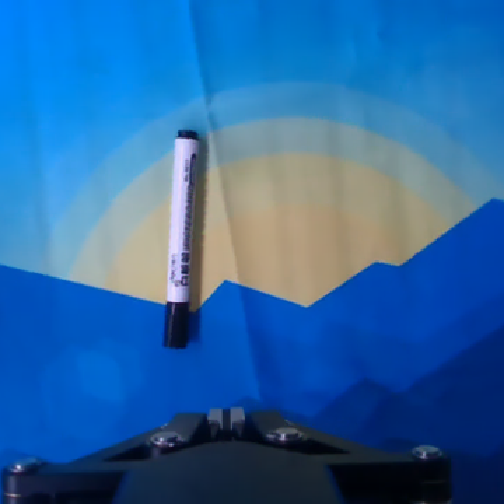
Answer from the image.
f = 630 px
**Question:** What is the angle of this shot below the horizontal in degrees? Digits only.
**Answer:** 84

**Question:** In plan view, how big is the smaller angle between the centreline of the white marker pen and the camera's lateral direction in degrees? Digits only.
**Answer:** 86

